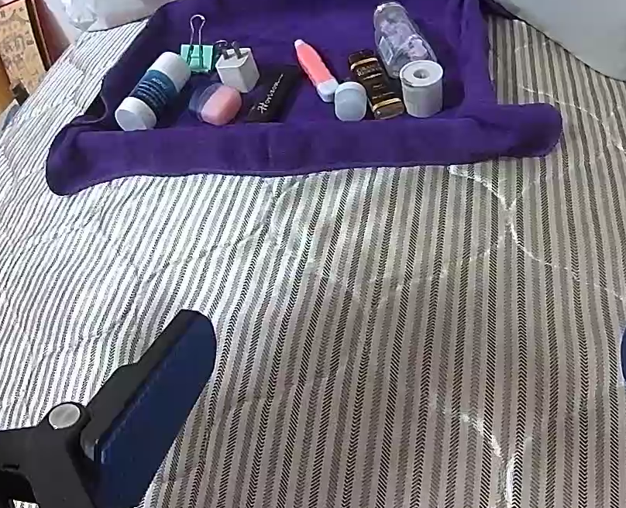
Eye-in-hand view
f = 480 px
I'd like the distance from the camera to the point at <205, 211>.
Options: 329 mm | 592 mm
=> 329 mm
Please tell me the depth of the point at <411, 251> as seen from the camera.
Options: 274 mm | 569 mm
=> 274 mm
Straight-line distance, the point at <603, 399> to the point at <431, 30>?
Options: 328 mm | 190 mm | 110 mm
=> 328 mm
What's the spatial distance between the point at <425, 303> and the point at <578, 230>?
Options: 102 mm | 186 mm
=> 102 mm
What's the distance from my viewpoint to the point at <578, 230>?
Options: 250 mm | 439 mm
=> 250 mm
